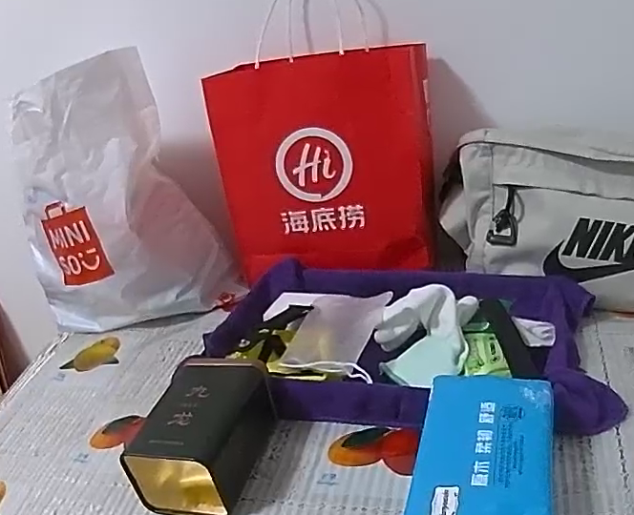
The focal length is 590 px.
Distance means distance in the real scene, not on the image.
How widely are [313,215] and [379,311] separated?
7.00 inches

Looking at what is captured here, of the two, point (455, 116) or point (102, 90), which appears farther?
point (455, 116)

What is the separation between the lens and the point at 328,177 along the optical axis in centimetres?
64.3

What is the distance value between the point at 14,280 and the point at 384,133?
2.288 ft

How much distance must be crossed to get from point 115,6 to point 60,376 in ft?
1.595

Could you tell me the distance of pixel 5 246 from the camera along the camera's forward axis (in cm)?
91.9

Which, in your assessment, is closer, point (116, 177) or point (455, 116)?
point (116, 177)

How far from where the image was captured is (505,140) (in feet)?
1.927

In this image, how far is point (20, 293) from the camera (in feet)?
3.119

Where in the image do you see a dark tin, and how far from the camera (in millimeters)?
(200, 442), 388 millimeters

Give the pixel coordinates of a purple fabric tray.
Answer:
[243,328]

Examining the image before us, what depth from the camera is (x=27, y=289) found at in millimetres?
943

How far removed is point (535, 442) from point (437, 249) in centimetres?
38.1

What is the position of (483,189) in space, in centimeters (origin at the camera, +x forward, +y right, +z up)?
(61.5, 17.4, 7.7)

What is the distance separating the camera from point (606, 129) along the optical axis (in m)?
0.664

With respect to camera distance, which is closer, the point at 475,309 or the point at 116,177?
the point at 475,309

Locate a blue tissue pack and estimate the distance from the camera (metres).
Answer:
[487,476], 0.312 metres

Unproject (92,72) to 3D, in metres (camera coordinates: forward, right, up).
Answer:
(0.572, -0.240, 0.204)

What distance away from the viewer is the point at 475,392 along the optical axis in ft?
1.274

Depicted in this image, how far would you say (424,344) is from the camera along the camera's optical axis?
513 millimetres
